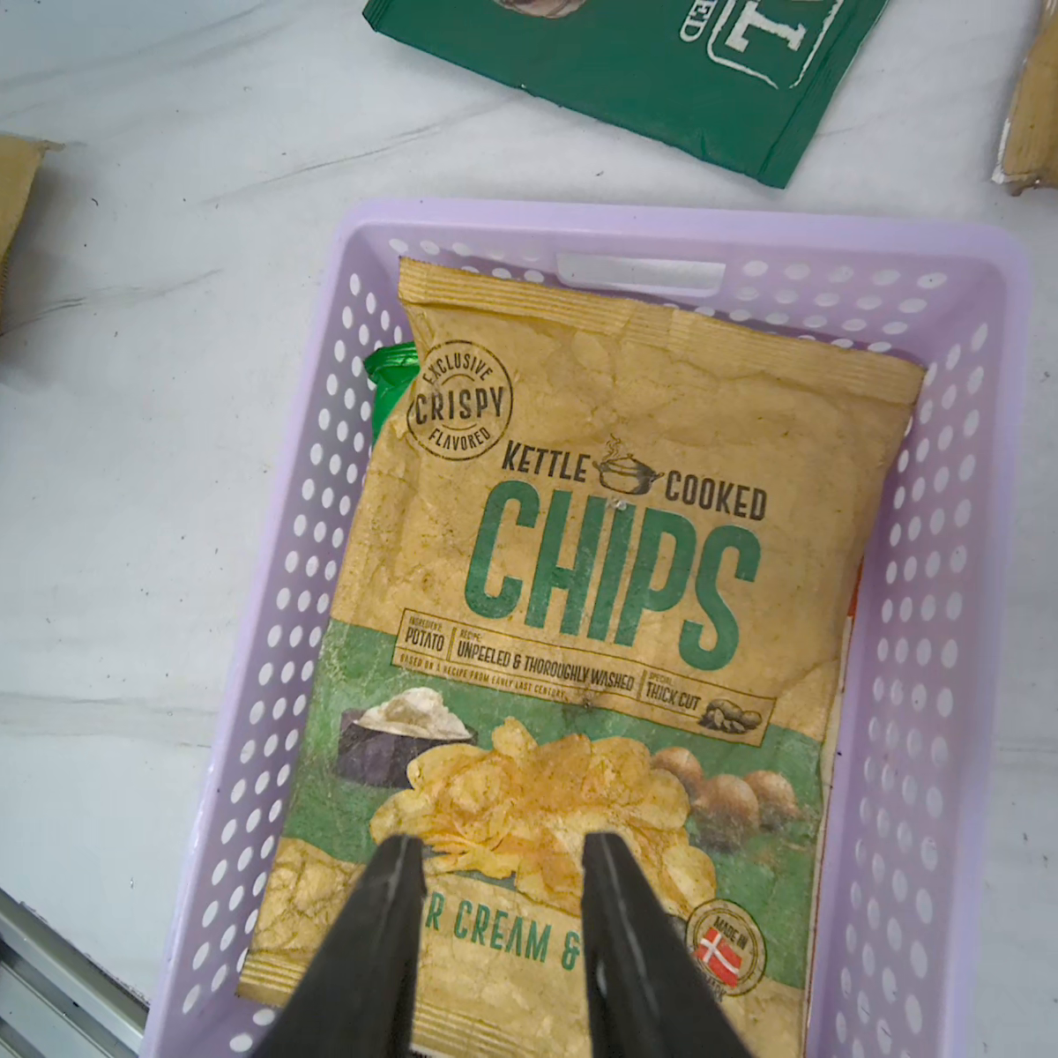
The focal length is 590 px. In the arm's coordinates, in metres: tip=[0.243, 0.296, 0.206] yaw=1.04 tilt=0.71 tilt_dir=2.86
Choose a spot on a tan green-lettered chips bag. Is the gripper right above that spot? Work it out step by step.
Tan green-lettered chips bag: at (595, 584)
Where the gripper would land: (578, 755)
Offset right in the picture ≈ 0.009 m
Offset up in the picture ≈ 0.060 m
Picture right, in the arm's axes = (cos(yaw), sin(yaw)) = (cos(1.04), sin(1.04)) = (0.506, 0.862)
Picture up, in the arm's axes = (-sin(yaw), cos(yaw)) = (-0.862, 0.506)
Move = offset right × picture right + offset up × picture up = 0.009 × (0.506, 0.862) + 0.060 × (-0.862, 0.506) = (-0.047, 0.038) m
New position = tip + move = (0.243, 0.296) + (-0.047, 0.038) = (0.196, 0.334) m
Distance to move = √((-0.047)² + 0.038²) = 0.060 m
Lined up (within 0.02 m)? 0.060 ≥ 0.02, so no
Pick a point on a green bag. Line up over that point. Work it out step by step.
Green bag: at (390, 372)
Where the gripper would land: (578, 755)
Offset right in the picture ≈ -0.078 m
Offset up in the picture ≈ 0.148 m
Picture right, in the arm's axes = (cos(yaw), sin(yaw)) = (cos(1.04), sin(1.04)) = (0.506, 0.862)
Picture up, in the arm's axes = (-sin(yaw), cos(yaw)) = (-0.862, 0.506)
Move = offset right × picture right + offset up × picture up = -0.078 × (0.506, 0.862) + 0.148 × (-0.862, 0.506) = (-0.167, 0.008) m
New position = tip + move = (0.243, 0.296) + (-0.167, 0.008) = (0.076, 0.304) m
Distance to move = √((-0.167)² + 0.008²) = 0.167 m
Already lined up (within 0.02 m)? 0.167 ≥ 0.02, so no
